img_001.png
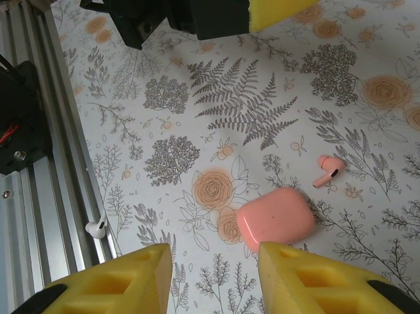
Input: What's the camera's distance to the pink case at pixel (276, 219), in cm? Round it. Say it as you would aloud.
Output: Twenty-one centimetres
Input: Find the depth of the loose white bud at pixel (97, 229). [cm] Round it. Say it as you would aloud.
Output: Twenty-seven centimetres
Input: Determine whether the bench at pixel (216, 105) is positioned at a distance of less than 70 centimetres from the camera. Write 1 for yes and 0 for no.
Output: 1
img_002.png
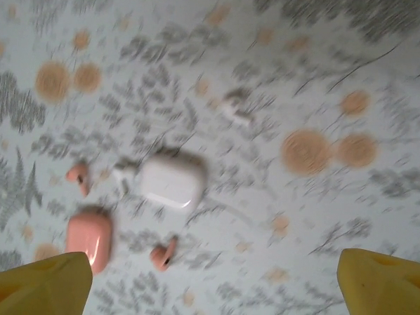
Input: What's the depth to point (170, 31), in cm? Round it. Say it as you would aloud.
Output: Twenty-five centimetres
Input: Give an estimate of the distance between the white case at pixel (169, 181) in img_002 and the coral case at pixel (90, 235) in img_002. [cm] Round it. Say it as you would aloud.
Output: Ten centimetres
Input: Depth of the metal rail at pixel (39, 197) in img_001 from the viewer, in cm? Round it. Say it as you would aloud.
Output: Thirty centimetres
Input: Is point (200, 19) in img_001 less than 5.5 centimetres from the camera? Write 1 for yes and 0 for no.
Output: 0
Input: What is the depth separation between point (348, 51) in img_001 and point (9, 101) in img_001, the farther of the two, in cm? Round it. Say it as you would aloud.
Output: Five centimetres
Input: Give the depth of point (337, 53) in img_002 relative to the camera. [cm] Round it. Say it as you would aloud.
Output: Twenty-two centimetres
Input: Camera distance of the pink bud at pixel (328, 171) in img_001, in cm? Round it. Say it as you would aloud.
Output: Twenty-two centimetres
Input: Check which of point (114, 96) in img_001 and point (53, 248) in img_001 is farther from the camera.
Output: Point (114, 96) in img_001
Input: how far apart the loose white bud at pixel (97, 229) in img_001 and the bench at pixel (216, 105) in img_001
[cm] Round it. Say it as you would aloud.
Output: Nineteen centimetres
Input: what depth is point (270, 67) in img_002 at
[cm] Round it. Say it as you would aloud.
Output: Twenty-three centimetres
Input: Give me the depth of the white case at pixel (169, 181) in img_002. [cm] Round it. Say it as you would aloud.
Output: Twenty-five centimetres
